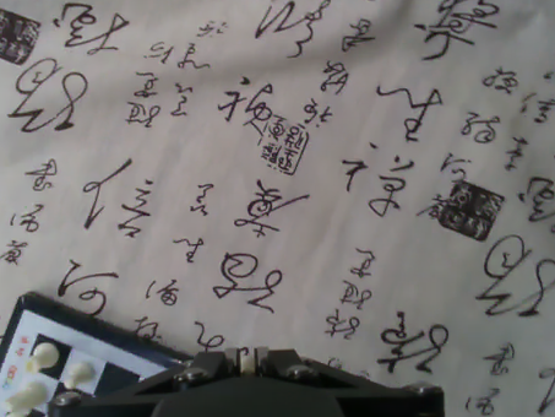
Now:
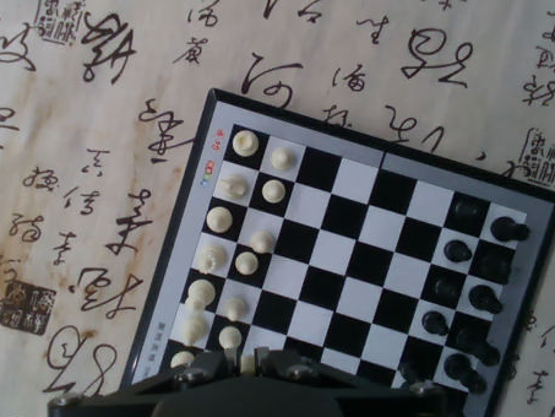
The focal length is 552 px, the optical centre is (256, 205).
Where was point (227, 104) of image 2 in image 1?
[33, 313]
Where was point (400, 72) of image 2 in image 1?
[211, 291]
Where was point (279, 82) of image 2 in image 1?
[95, 289]
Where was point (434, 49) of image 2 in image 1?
[245, 273]
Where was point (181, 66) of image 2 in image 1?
[1, 266]
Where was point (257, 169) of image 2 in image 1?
[57, 379]
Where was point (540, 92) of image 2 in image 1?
[342, 326]
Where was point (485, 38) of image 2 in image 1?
[294, 268]
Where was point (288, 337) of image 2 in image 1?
out of view
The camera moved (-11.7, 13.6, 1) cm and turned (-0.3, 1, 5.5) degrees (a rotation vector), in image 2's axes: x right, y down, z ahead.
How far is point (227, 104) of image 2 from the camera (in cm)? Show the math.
Same point in image 1: (33, 313)
Lens distortion: small
With the camera's turn undone = (33, 313) rotated by (0.3, -1, -5.5) degrees = (33, 332)
Disparity in y = 332 − 104 = 228 px
Pixels from centre = 332 − 205 = 127 px
Depth = (focal length × move down − pixels from centre × move ahead) ÷ disparity = (552 × 13.6 − 127 × 1) ÷ 228 = (7507.2 − 127) ÷ 228 = 7380.2 ÷ 228 = 32.4 cm
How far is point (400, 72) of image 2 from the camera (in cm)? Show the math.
Same point in image 1: (211, 291)
Lens distortion: small
With the camera's turn undone = (211, 291) rotated by (0.3, -1, -5.5) degrees = (210, 293)
Disparity in y = 293 − 72 = 221 px
Pixels from centre = 293 − 205 = 88 px
Depth = (focal length × move down − pixels from centre × move ahead) ÷ disparity = (552 × 13.6 − 88 × 1) ÷ 221 = (7507.2 − 88) ÷ 221 = 7419.2 ÷ 221 = 33.6 cm
